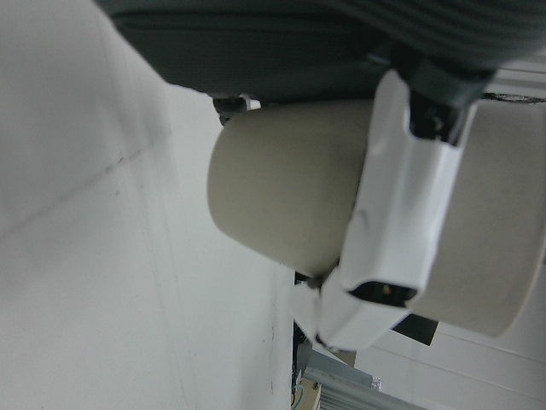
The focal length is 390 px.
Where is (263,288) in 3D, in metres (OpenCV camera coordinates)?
(-0.019, 0.146, 0.680)

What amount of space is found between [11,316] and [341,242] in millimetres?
232

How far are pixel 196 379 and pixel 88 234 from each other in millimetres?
305

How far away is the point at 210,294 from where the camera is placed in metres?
0.491

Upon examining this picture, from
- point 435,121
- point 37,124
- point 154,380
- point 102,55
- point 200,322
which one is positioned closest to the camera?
point 435,121

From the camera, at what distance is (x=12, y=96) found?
0.213 meters

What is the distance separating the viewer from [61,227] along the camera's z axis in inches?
10.30

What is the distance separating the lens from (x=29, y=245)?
24.2 cm

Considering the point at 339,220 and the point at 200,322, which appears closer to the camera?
the point at 339,220

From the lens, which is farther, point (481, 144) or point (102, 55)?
point (102, 55)

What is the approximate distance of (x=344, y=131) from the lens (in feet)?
0.348

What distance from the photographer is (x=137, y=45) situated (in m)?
0.088

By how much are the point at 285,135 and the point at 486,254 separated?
0.197 ft

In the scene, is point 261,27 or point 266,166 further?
point 266,166

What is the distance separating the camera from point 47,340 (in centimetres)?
27.0

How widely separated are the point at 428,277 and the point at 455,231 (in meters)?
0.013

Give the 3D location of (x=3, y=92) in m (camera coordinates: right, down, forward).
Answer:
(-0.143, -0.059, 0.208)

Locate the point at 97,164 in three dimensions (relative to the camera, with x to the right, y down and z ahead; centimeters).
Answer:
(-12.5, -2.7, 27.8)

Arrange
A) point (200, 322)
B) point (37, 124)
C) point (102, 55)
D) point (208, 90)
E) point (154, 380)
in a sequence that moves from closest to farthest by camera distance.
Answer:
1. point (208, 90)
2. point (37, 124)
3. point (102, 55)
4. point (154, 380)
5. point (200, 322)

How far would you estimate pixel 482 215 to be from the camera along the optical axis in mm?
89

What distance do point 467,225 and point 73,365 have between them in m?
0.311

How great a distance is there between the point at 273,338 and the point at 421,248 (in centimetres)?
77.9

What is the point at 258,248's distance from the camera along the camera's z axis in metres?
0.128
